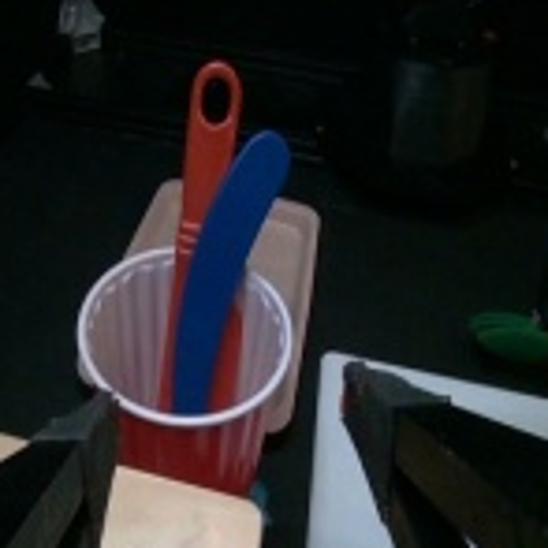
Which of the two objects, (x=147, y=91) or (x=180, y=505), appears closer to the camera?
(x=180, y=505)

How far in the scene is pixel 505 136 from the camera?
668mm

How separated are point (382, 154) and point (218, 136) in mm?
331

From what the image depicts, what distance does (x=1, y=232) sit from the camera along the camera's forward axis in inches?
19.81

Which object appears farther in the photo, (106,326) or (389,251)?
(389,251)

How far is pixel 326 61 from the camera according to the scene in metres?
0.797

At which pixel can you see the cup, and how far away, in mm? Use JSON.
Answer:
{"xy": [210, 452], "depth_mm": 241}

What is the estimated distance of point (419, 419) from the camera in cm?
11.2

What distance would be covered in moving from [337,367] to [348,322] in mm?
50

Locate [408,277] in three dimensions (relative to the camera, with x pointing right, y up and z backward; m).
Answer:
(0.114, -0.003, -0.512)

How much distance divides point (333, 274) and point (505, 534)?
0.421 meters

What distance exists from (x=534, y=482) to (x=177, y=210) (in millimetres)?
476

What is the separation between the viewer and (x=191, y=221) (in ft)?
1.003

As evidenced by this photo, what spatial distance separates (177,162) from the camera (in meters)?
0.615

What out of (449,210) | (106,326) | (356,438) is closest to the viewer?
(356,438)

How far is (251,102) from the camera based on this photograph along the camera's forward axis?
71.0 cm

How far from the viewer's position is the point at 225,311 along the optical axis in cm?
29.8

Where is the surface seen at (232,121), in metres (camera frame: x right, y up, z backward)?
(-0.022, 0.059, -0.305)
